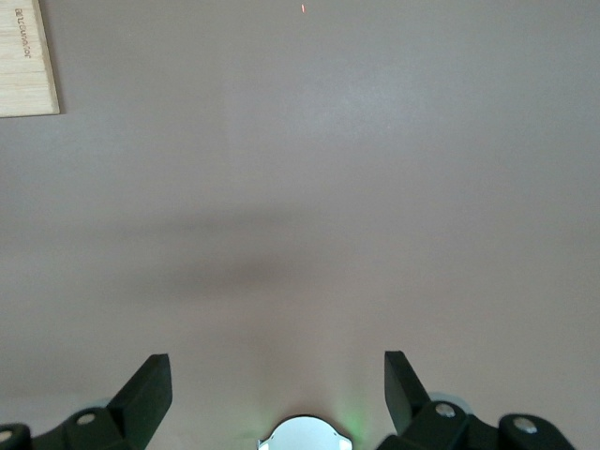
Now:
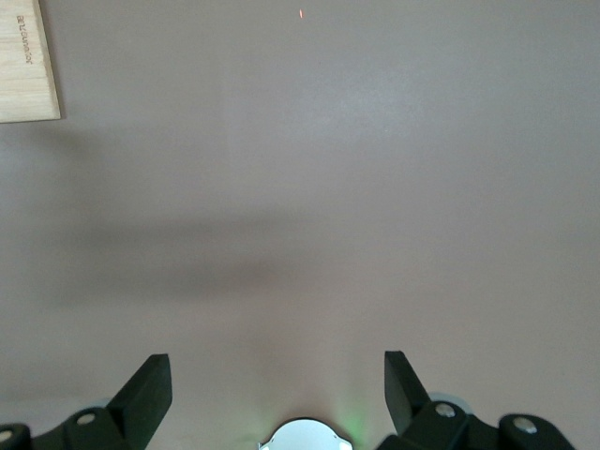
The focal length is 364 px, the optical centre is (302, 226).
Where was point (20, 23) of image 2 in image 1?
[18, 17]
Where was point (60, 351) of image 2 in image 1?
[59, 347]
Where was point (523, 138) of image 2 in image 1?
[526, 135]
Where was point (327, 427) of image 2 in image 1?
[327, 424]
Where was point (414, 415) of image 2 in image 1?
on the gripper
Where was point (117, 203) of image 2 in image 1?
[117, 200]
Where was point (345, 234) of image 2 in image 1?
[346, 232]
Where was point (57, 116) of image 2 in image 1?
[56, 111]
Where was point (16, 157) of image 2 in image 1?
[14, 153]
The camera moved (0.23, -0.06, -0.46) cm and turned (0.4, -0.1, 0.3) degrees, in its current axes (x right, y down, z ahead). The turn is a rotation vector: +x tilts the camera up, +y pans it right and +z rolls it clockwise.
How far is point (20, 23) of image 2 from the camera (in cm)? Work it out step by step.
Same point in image 1: (18, 17)
Lens distortion: small
Without the rotation = (18, 17) rotated by (-0.4, 0.1, -0.3) degrees = (19, 22)
Disparity in x = 19 − 20 = -1 px, too small to triangulate
Depth by eye ≈ 56.8 cm
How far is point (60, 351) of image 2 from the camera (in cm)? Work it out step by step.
Same point in image 1: (59, 347)
Lens distortion: small
Without the rotation = (59, 347) rotated by (-0.4, 0.1, -0.3) degrees = (60, 351)
Disparity in x = 60 − 60 = 0 px, too small to triangulate
Depth by eye ≈ 69.5 cm
